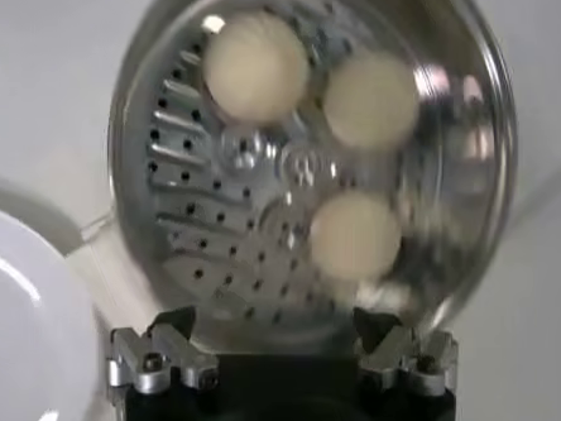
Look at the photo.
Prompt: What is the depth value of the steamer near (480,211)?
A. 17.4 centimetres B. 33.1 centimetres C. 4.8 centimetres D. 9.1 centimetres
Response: B.

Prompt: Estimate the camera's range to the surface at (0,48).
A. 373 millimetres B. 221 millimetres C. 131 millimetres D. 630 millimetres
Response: A.

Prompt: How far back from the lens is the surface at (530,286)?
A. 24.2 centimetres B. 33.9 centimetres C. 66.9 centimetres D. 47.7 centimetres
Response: C.

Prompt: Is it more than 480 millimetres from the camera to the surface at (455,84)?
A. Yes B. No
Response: B.

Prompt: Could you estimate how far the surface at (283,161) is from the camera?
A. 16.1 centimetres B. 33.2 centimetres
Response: B.

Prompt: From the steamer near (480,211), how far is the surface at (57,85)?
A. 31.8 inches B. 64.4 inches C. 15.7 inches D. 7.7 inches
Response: C.

